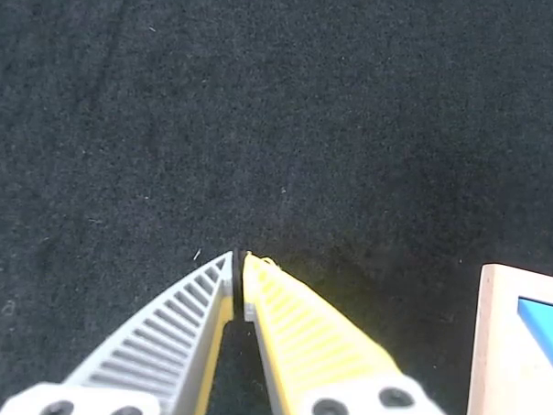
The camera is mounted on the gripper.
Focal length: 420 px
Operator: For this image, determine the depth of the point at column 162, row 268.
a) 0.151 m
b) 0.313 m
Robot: a
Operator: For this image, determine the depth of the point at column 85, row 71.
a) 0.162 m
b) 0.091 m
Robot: a
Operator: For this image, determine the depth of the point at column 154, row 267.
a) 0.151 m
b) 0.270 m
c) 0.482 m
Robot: a
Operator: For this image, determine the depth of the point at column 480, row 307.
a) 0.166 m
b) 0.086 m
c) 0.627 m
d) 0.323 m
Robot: a
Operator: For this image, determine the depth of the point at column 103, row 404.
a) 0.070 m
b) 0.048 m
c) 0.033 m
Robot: a
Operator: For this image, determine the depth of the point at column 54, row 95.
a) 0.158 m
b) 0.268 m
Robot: a
